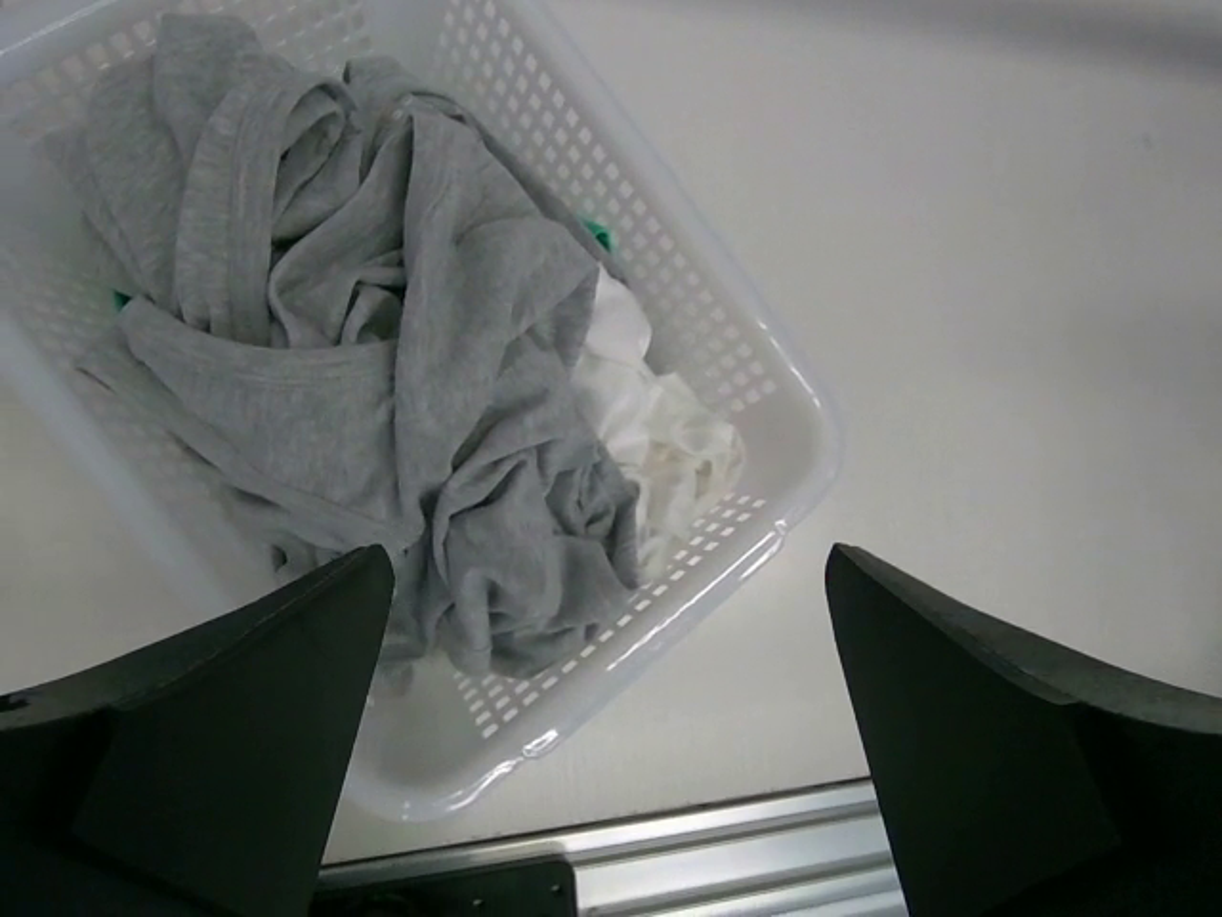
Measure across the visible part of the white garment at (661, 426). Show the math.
Physical size ≈ 12.2 cm
Edges: (603, 269), (696, 518)
Size in the image = √((696 - 603)² + (518 - 269)²) = 266 px
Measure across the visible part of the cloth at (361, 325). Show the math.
Physical size ≈ 28.3 cm
Edges: (110, 71), (627, 594)
Size in the image = √((627 - 110)² + (594 - 71)²) = 735 px
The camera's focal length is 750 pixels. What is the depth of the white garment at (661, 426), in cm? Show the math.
Depth = focal length × physical size / size in the image = 750 × 12.2 / 266 = 34.4 cm
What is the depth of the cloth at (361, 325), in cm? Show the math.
Depth = focal length × physical size / size in the image = 750 × 28.3 / 735 = 28.9 cm
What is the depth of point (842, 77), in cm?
48.8
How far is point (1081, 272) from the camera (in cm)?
51.6
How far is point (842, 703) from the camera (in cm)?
43.9
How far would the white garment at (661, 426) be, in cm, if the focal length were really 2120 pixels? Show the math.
Depth = focal length × physical size / size in the image = 2120 × 12.2 / 266 = 97.2 cm
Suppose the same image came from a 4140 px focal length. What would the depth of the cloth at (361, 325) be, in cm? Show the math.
Depth = focal length × physical size / size in the image = 4140 × 28.3 / 735 = 159.4 cm
